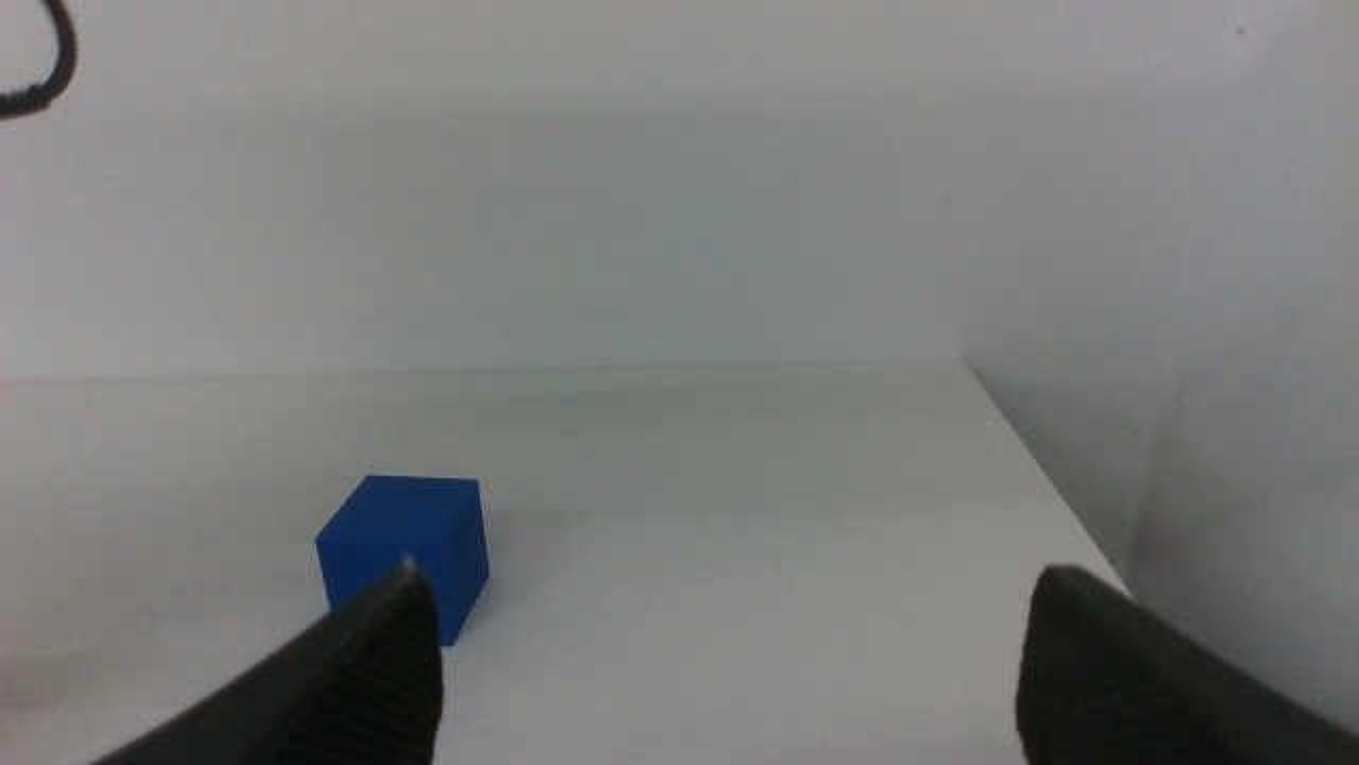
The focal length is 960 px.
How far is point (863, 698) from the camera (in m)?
0.376
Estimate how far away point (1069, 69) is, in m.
0.589
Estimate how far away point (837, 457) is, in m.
0.543
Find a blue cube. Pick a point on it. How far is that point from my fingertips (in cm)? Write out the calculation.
Where the fingertips would meet: pixel (733, 636), depth ≈ 11.9 cm
Blue cube: pixel (408, 519), depth ≈ 39.4 cm
Ahead = object depth - fingertip depth = 39.4 - 11.9 = 27.5 cm
Right of the fingertips ≈ -11.8 cm
Down from the fingertips ≈ 2.5 cm
Total distance = √(ahead² + right² + down²) = √(27.5² + (-11.8)² + 2.5²) = 30.0 cm
